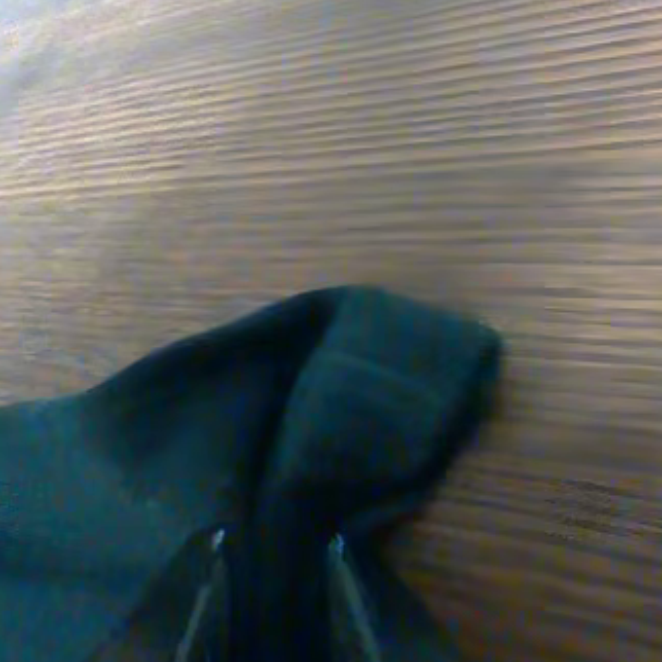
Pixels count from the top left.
tool tip to the dark cloth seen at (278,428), distance please
25 millimetres
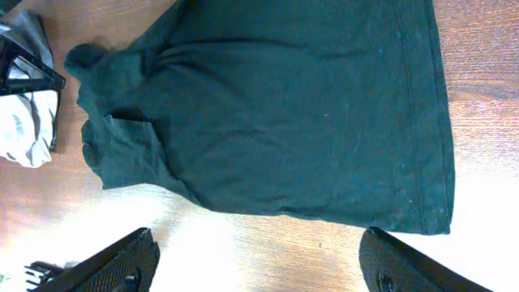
tool tip to the cloth seen at (265,109), distance please
262 millimetres
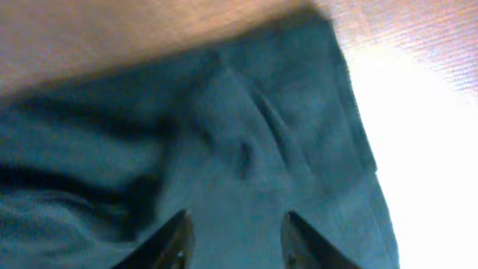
tool tip to the fabric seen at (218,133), distance please
64 millimetres
